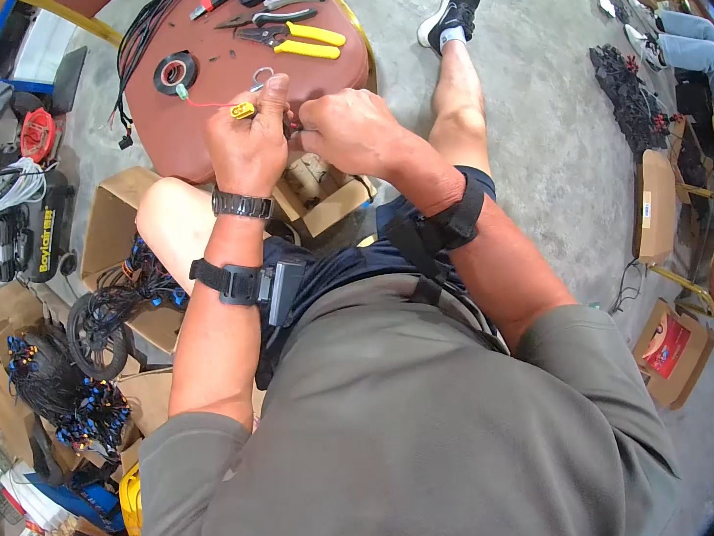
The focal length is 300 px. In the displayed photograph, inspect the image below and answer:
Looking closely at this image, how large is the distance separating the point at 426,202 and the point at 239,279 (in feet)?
0.595

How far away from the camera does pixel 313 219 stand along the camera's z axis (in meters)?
0.730

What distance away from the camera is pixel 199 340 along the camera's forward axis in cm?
25.0

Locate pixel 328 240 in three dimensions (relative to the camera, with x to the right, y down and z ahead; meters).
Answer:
(-0.084, -0.079, 0.871)

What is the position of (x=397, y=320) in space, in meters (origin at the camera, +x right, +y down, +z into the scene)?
(0.040, 0.050, 0.287)

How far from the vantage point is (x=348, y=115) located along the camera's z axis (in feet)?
0.801

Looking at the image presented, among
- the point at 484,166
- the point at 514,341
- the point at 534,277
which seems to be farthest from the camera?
the point at 484,166

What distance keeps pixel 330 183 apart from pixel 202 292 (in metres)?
0.633

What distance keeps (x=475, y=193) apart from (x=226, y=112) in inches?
9.02

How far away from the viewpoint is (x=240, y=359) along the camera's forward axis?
26.9 centimetres

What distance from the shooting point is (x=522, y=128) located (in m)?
0.739

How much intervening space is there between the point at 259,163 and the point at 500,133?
798 millimetres

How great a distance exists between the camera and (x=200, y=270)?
26.1 cm

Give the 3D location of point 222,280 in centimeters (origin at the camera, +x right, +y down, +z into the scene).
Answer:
(-12.1, 1.2, 25.2)

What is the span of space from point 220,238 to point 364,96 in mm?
192

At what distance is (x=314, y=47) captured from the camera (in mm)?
320

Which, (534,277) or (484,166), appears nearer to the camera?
(534,277)

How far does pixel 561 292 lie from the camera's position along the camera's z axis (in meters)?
0.244

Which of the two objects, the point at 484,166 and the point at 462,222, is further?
the point at 484,166

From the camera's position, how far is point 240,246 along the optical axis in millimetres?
254

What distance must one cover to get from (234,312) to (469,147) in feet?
1.509

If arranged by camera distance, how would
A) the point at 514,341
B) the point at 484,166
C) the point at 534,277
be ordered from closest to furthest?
1. the point at 534,277
2. the point at 514,341
3. the point at 484,166

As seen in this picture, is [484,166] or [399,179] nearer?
[399,179]
